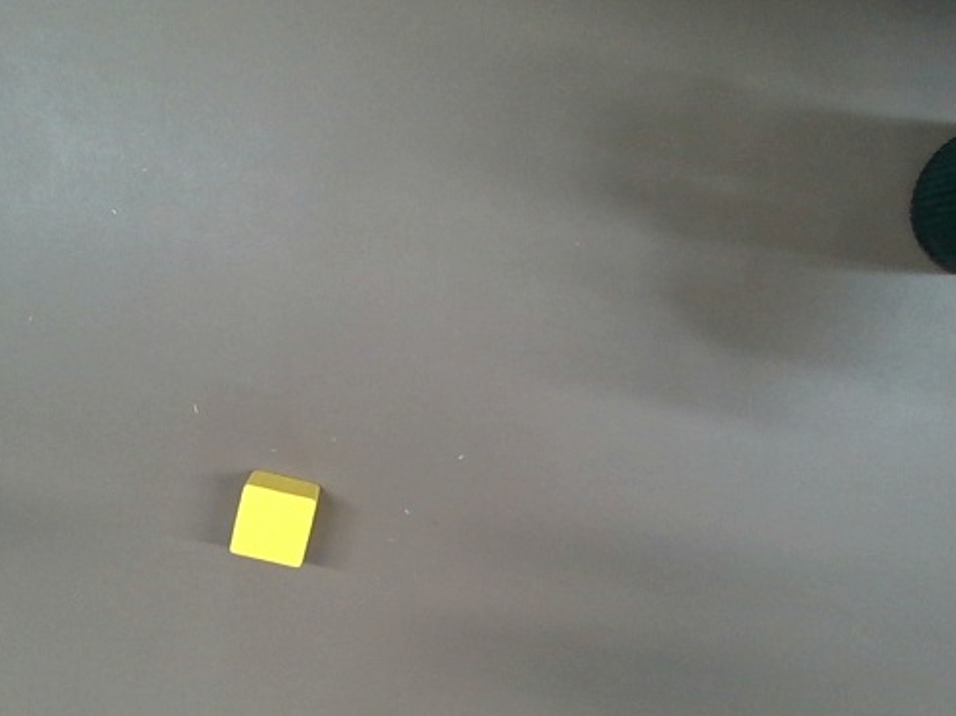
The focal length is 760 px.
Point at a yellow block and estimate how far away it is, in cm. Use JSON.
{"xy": [275, 518], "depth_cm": 50.6}
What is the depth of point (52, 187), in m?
0.51
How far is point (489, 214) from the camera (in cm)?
51.3
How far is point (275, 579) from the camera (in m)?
0.57
